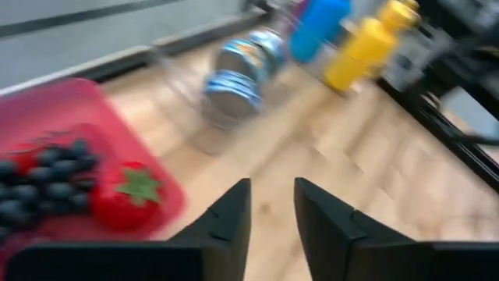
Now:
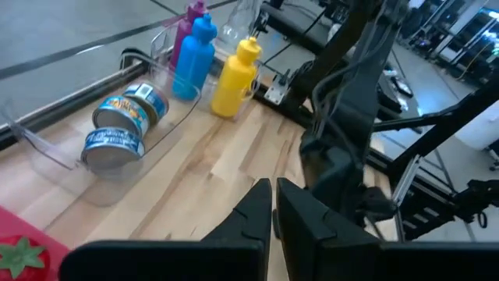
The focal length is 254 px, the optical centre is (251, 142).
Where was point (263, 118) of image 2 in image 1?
[377, 103]
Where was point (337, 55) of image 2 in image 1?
out of view
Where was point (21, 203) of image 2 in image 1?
[140, 129]
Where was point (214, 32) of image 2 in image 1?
out of view
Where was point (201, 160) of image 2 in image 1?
[306, 131]
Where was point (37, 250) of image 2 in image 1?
[155, 183]
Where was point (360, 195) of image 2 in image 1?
moved
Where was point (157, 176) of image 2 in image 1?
[262, 138]
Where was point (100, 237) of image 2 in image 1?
[202, 185]
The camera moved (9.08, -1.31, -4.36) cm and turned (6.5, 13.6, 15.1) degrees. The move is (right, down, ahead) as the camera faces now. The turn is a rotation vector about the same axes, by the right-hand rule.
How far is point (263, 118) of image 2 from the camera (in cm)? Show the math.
Same point in image 1: (377, 103)
Lens distortion: small
With the camera's turn undone = (377, 103) rotated by (-6.5, -13.6, -15.1) degrees = (299, 113)
Parallax in x = 299 - 263 = 36 px
Pixels from centre = 299 - 251 = 48 px
Depth = (focal length * move right - pixels from centre * move ahead) / parallax = (254 * 9.08 - 48 * (-4.36)) / 36 = (2306.32 - (-209.28)) / 36 = 2515.6 / 36 = 69.9 cm
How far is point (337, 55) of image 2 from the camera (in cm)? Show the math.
Same point in image 1: out of view, so can't triangulate
Estimated depth: about 55.7 cm
